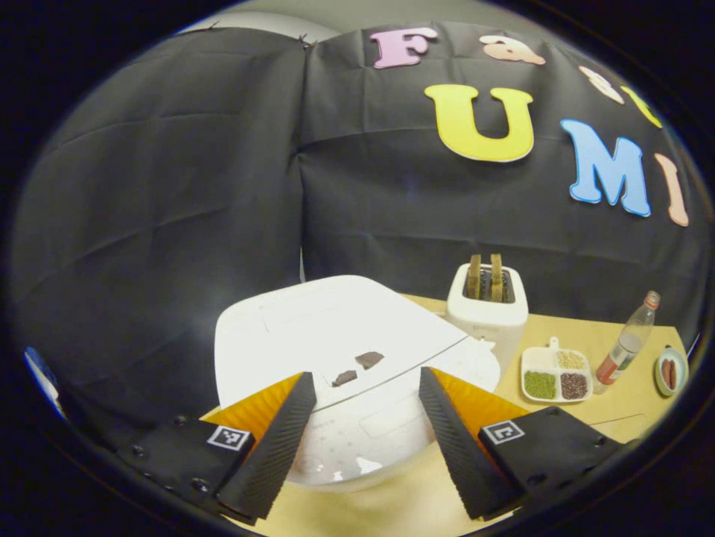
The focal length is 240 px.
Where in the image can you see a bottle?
[623, 347]

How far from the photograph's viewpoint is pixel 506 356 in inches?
11.46

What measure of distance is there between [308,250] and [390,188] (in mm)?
436

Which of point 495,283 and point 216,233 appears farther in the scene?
point 216,233

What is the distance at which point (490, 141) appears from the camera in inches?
19.07

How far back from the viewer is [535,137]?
414mm

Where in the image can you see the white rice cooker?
(337, 335)

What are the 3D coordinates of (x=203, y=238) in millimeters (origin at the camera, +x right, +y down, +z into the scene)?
(-490, -110, 638)

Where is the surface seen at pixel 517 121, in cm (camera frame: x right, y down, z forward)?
(43.6, -46.3, 41.6)

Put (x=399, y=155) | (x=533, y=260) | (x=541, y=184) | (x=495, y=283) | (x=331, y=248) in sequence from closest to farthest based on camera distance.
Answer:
1. (x=495, y=283)
2. (x=541, y=184)
3. (x=533, y=260)
4. (x=399, y=155)
5. (x=331, y=248)

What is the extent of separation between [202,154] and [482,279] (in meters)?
0.857

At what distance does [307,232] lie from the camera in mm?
913

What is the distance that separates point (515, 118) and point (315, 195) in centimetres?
74.5

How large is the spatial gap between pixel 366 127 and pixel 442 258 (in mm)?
545

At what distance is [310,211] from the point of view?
0.874 meters

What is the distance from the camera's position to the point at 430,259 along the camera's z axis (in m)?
0.710

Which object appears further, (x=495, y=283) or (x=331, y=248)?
(x=331, y=248)

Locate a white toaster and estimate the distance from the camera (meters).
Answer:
(487, 312), 0.311 meters

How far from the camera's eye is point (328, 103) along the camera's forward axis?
2.256 ft

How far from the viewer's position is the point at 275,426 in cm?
8.1
